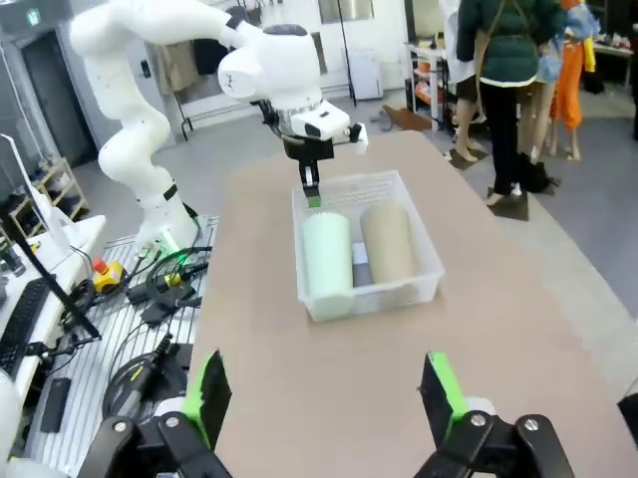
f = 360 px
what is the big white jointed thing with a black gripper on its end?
a robot arm
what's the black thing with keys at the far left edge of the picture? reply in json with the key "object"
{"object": "keyboard"}
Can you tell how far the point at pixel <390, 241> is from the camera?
approx. 22.0 inches
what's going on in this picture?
a white robot arm is reaching over a plastic basket with two rolled or cylindrical items in it on a brown table, with clothed mannequins or people in the background.
